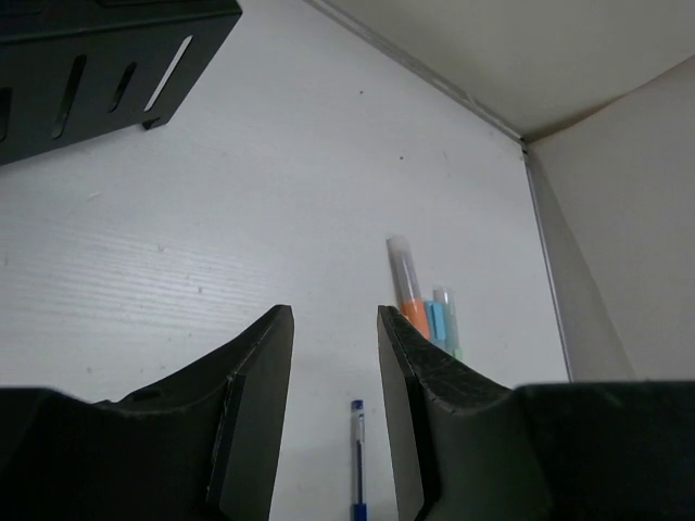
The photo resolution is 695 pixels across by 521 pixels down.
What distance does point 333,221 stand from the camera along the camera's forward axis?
0.429 metres

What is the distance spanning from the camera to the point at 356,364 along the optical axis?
1.309ft

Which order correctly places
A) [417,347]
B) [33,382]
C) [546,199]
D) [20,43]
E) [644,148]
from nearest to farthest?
1. [417,347]
2. [20,43]
3. [33,382]
4. [644,148]
5. [546,199]

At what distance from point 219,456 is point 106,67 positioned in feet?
0.723

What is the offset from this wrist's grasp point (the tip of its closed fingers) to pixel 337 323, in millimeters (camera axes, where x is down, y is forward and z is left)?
(37, 247, 7)

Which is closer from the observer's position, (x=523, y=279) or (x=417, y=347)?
(x=417, y=347)

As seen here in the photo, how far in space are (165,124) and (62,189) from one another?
0.315ft

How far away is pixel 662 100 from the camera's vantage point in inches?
28.42

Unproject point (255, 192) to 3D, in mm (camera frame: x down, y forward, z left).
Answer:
(-65, 375, 84)

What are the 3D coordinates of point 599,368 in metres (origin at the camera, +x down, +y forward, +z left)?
(0.176, 0.726, -0.430)

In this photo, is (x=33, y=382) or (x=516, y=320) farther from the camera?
(x=516, y=320)

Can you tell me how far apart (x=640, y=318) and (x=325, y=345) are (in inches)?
23.48

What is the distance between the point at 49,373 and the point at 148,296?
7.2cm

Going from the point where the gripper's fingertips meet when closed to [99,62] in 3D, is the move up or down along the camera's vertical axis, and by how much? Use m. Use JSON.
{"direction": "up", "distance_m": 0.116}

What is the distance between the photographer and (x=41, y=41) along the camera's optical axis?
0.168 meters

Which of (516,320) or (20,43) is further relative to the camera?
(516,320)

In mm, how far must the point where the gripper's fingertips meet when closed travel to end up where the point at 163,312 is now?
193

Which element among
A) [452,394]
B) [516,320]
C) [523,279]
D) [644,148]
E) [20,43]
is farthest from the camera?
[644,148]

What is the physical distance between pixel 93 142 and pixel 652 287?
2.607ft

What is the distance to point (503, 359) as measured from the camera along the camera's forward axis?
57.1cm

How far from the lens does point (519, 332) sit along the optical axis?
2.034ft

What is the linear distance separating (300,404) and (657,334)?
631 millimetres

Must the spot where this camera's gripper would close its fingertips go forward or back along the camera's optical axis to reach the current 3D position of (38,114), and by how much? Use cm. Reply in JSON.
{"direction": "forward", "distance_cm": 6.4}

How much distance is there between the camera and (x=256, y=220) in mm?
368

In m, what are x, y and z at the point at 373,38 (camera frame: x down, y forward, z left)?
(-0.305, 0.565, -0.030)

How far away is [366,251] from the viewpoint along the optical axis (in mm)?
449

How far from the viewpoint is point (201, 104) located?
36.2 cm
